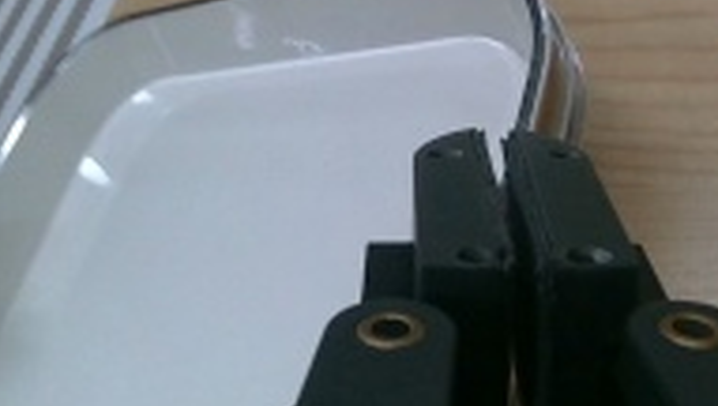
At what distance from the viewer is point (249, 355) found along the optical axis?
16.9 cm

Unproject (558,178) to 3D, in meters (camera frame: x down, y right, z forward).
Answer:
(-0.003, 0.022, 0.090)

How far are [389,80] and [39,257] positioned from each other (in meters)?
0.103

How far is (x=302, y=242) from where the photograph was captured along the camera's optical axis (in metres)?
0.175

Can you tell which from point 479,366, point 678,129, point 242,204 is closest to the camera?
point 479,366

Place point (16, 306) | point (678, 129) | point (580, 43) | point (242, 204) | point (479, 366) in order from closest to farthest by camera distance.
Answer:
point (479, 366) → point (678, 129) → point (580, 43) → point (242, 204) → point (16, 306)

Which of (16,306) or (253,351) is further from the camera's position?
(16,306)

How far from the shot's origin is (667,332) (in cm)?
6.9

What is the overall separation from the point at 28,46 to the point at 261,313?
7.37 inches

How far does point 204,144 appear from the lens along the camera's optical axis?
0.679ft

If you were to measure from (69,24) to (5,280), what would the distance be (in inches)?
4.84

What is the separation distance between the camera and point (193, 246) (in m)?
0.193

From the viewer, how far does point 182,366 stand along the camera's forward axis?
0.178m

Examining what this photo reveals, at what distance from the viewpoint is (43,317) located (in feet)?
0.681

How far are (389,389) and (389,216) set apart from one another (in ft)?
0.336

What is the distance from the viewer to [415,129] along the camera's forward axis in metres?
0.169

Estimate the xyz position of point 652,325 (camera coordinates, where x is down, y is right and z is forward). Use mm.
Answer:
(11, 26, 70)

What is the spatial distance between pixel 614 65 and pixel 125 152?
0.427 feet

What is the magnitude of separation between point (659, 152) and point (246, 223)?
0.301ft

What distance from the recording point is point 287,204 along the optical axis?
0.182m

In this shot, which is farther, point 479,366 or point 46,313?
point 46,313

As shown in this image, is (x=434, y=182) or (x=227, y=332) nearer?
(x=434, y=182)

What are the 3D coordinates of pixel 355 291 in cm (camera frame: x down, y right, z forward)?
(1.7, 0.0, 16.3)
